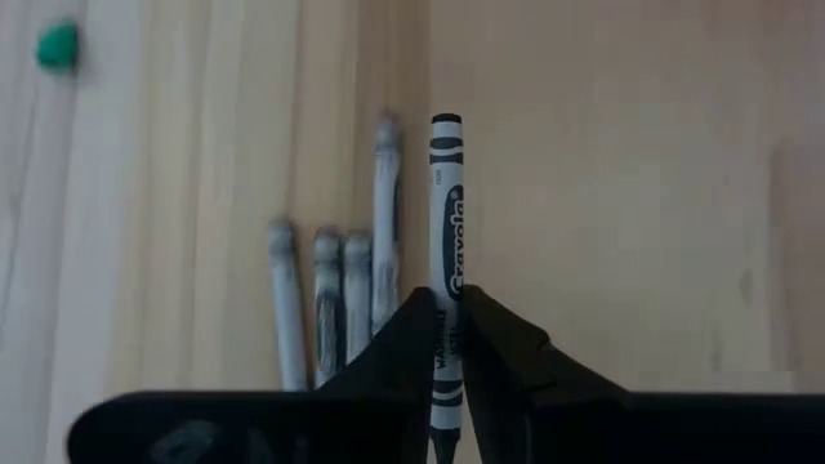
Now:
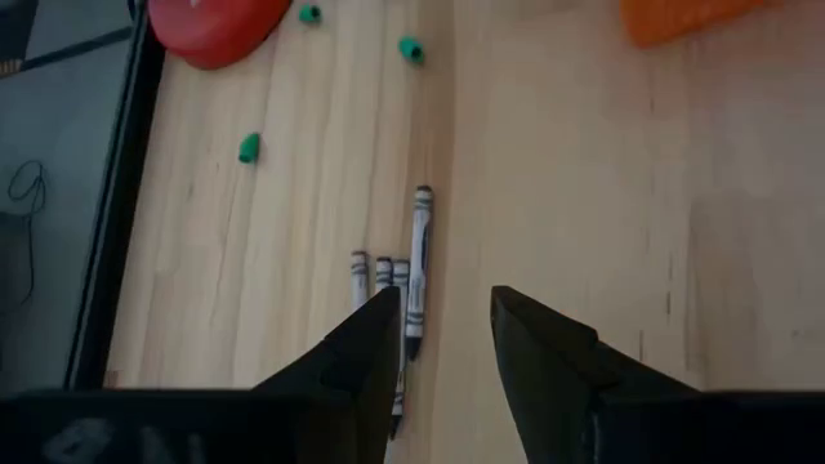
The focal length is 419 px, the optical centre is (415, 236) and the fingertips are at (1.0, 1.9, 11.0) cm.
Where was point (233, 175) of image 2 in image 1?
[30, 89]
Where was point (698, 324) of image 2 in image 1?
[787, 318]
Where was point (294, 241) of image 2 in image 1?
[159, 206]
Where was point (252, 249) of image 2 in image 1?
[76, 220]
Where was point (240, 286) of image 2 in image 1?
[56, 286]
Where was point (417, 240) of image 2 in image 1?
[382, 202]
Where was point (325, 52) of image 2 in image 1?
out of view
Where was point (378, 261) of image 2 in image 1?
[316, 236]
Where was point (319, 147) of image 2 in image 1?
[196, 48]
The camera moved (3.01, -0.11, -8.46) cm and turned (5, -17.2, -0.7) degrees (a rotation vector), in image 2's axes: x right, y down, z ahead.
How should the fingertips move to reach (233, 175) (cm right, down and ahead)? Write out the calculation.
Same point in image 1: (30, 89)
Lens distortion: small
With the camera's turn undone = (30, 89) rotated by (-5, 17.2, 0.7) degrees = (223, 149)
Shift in y = 149 - 175 = -26 px
Pixels from centre = 149 - 236 = -87 px
Depth = (focal length * move down - pixels from centre * move ahead) / shift = (419 * (-0.11) - (-87) * (-8.46)) / (-26) = (-46.09 - 736.02) / (-26) = -782.11 / (-26) = 30.1 cm
Right of the camera = (x - centre x) * depth / focal length = (233 - 415) * 30.1 / 419 = -13.1 cm
Down from the camera = (y - centre y) * depth / focal length = (175 - 236) * 30.1 / 419 = -4.4 cm
Offset = (right, down, depth) - fingertips = (-13.1, -4.4, 30.1) - (1.0, 1.9, 11.0) = (-14.1, -6.3, 19.1) cm
Between the fingers? no
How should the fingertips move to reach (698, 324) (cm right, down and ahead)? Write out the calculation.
Same point in image 1: (787, 318)
Lens distortion: small
With the camera's turn undone = (787, 318) rotated by (-5, 17.2, 0.7) degrees = (1124, 412)
Shift in x = 1124 - 698 = 426 px
Pixels from centre = 1124 - 415 = 709 px
Depth = (focal length * move right - pixels from centre * move ahead) / shift = (419 * 3.01 - 709 * (-8.46)) / 426 = (1261.19 - (-5998.14)) / 426 = 7259.33 / 426 = 17.0 cm
Right of the camera = (x - centre x) * depth / focal length = (698 - 415) * 17.0 / 419 = 11.5 cm
Down from the camera = (y - centre y) * depth / focal length = (324 - 236) * 17.0 / 419 = 3.6 cm
Offset = (right, down, depth) - fingertips = (11.5, 3.6, 17.0) - (1.0, 1.9, 11.0) = (10.5, 1.7, 6.0) cm
Between the fingers? no
